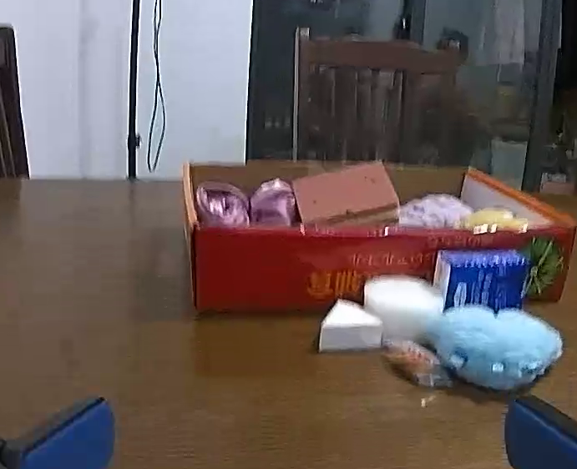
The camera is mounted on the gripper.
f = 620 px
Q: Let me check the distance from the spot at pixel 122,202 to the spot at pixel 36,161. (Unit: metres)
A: ~1.01 m
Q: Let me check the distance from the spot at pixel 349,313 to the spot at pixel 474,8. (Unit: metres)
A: ~2.18 m
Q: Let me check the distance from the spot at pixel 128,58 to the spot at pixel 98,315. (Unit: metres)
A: ~1.77 m
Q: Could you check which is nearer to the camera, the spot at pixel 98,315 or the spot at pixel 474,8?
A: the spot at pixel 98,315
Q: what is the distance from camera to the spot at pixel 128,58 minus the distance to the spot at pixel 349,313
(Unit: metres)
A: ~1.62 m
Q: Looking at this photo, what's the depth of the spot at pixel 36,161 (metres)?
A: ~1.63 m
